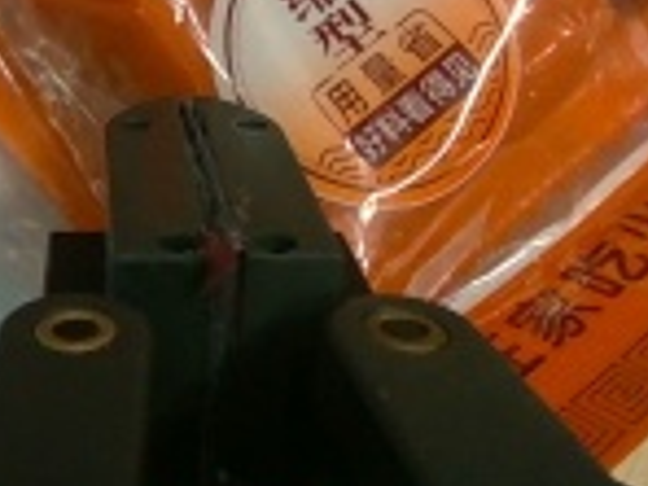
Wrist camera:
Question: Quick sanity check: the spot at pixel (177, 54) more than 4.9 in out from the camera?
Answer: no

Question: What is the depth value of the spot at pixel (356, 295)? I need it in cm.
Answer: roughly 7.9 cm

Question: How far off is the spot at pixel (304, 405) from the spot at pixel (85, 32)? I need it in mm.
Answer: roughly 41 mm

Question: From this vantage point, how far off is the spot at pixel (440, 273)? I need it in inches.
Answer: roughly 4.0 in

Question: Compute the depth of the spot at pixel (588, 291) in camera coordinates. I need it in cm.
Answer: roughly 10.6 cm

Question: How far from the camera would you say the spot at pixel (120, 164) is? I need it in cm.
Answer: roughly 8.4 cm

